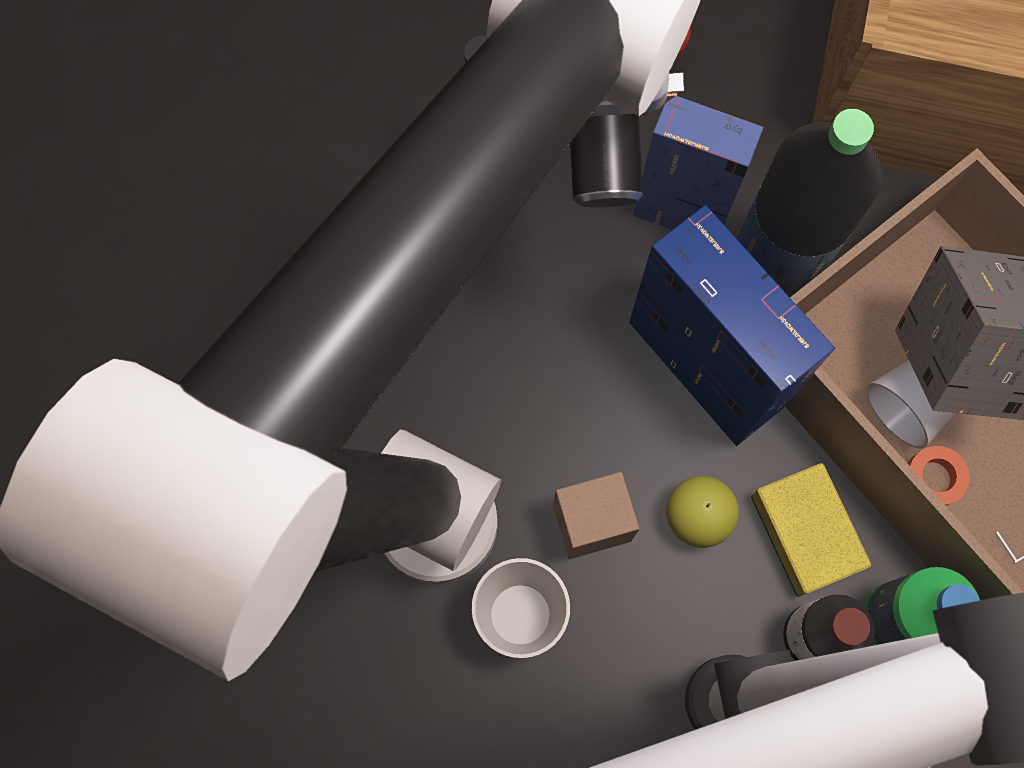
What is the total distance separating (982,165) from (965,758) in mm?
535

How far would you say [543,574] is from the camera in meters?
1.094

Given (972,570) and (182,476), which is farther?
(972,570)

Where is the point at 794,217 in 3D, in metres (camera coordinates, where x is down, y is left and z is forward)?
(-0.135, -0.230, 1.013)

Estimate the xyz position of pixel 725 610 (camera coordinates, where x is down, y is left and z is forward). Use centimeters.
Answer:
(20.9, -19.7, 114.8)

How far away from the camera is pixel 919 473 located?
1.159 m

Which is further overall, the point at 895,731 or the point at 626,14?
the point at 626,14

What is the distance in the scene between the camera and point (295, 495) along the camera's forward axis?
1.399ft

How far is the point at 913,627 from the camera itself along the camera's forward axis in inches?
40.43

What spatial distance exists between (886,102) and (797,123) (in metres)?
0.137

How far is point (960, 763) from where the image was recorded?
111.3cm

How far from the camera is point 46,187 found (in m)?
1.257

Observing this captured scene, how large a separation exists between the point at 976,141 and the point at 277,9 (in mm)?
717

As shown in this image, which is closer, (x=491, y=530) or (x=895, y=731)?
(x=895, y=731)

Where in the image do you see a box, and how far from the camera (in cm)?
[725, 326], 100.3 cm

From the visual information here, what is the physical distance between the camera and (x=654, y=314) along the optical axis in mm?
1135

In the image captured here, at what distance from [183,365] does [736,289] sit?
0.542 metres

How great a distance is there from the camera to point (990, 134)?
3.811ft
